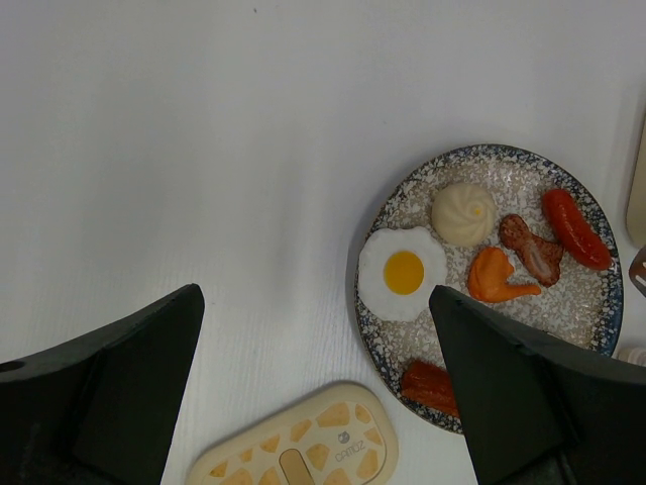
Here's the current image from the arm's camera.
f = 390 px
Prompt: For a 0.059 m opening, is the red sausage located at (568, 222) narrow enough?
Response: yes

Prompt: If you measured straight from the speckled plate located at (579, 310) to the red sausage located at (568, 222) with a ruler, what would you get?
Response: 0.093 m

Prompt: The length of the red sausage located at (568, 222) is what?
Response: 0.092 m

